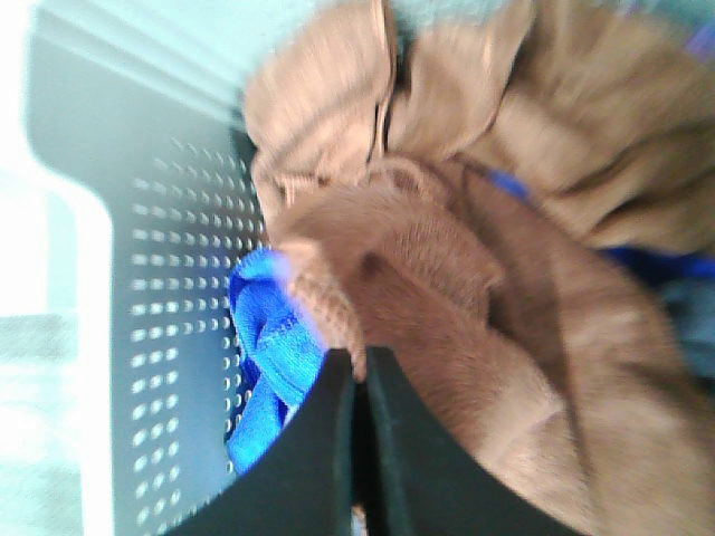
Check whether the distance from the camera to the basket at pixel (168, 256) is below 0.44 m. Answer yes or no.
Yes.
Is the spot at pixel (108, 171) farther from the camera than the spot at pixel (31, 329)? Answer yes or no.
No.
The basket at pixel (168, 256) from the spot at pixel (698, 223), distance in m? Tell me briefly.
Estimated: 0.21 m.
